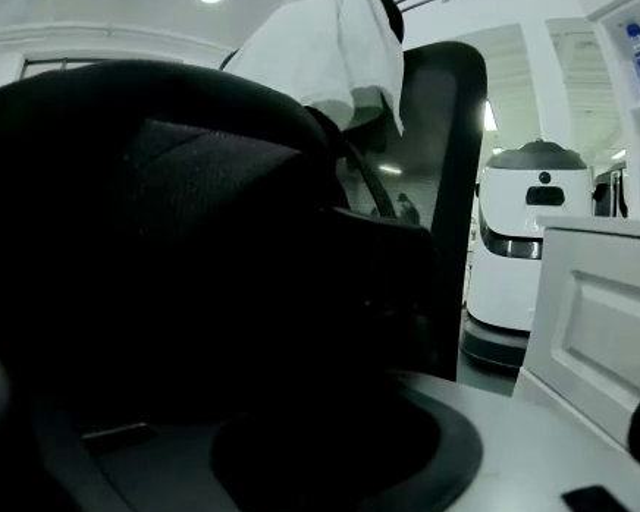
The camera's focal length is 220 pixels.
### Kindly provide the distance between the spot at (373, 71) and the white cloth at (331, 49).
4.3 cm.

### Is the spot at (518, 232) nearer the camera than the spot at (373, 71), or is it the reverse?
The spot at (373, 71).

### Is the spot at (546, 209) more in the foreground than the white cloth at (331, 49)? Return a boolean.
False

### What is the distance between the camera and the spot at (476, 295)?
89.4 cm.

